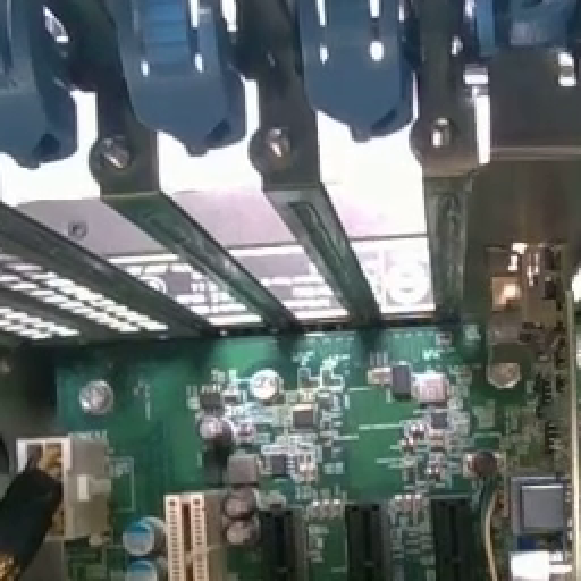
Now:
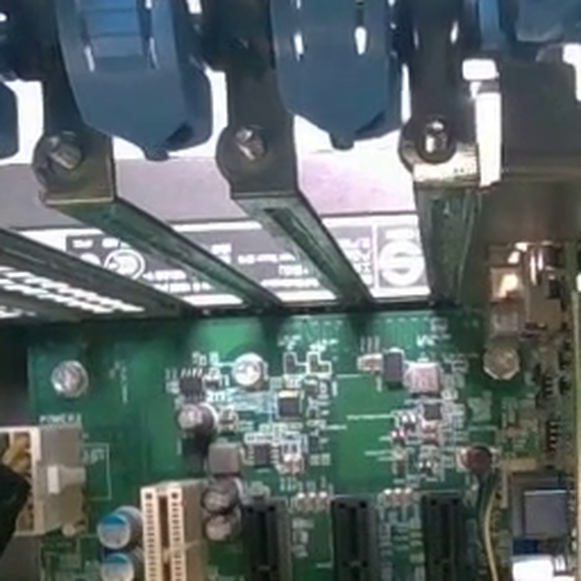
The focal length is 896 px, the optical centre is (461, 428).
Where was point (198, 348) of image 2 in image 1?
[217, 366]
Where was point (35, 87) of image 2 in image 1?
[90, 97]
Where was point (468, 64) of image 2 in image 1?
[469, 71]
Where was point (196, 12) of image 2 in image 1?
[233, 29]
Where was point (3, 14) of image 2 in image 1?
[65, 35]
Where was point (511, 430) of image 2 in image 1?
[515, 436]
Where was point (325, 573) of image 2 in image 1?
[340, 577]
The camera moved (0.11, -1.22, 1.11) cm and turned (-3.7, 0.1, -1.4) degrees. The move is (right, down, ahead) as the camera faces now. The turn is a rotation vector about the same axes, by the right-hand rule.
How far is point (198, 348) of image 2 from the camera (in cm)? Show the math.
Match in image 1: (217, 366)
Lens distortion: small
Corrected for the turn = (217, 366) rotated by (3.7, -0.1, 1.4) degrees = (216, 301)
Shift in y = 301 - 348 = -47 px
Pixels from centre = 301 - 428 = -127 px
Depth = (focal length × move down - pixels from centre × move ahead) / shift = (896 × (-1.22) - (-127) × 1.11) / (-47) = (-1093.12 - (-140.97)) / (-47) = -952.15 / (-47) = 20.3 cm
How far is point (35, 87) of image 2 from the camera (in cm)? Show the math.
Match in image 1: (90, 97)
Lens distortion: small
Corrected for the turn = (90, 97) rotated by (3.7, -0.1, 1.4) degrees = (87, 20)
Shift in y = 20 - 87 = -67 px
Pixels from centre = 20 - 428 = -408 px
Depth = (focal length × move down - pixels from centre × move ahead) / shift = (896 × (-1.22) - (-408) × 1.11) / (-67) = (-1093.12 - (-452.88)) / (-67) = -640.24 / (-67) = 9.6 cm
